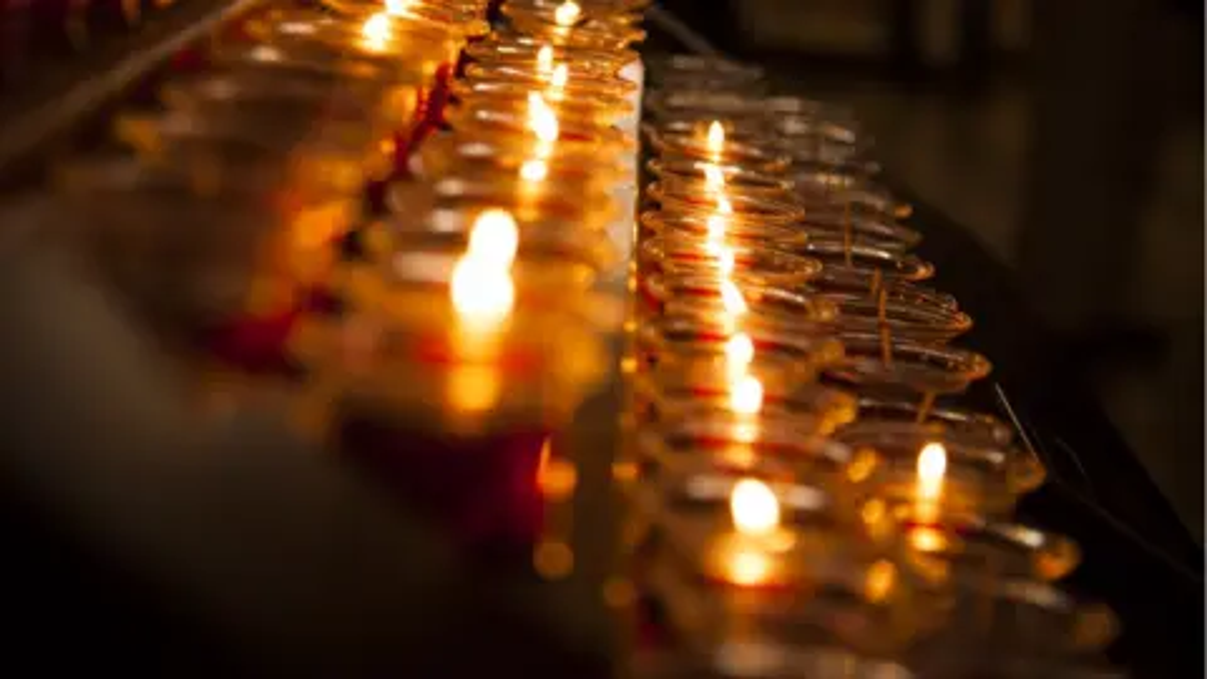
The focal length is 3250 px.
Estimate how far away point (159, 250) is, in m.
0.85
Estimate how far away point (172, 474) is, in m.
0.76
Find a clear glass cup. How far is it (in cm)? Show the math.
Pixel: (961, 474)
Edges: (836, 436), (1034, 489)
Span in the image = √((1034 − 836)² + (489 − 436)²) = 205 px
Actual span ≈ 6.0 cm
Depth = focal length × actual span ÷ span in the image = 3250 × 6.0 ÷ 205 = 95.1 cm
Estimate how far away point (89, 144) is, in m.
0.90
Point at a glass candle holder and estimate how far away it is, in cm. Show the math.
Pixel: (775, 592)
Edges: (644, 574), (921, 612)
Span in the image = √((921 − 644)² + (612 − 574)²) = 280 px
Actual span ≈ 6.7 cm
Depth = focal length × actual span ÷ span in the image = 3250 × 6.7 ÷ 280 = 77.8 cm
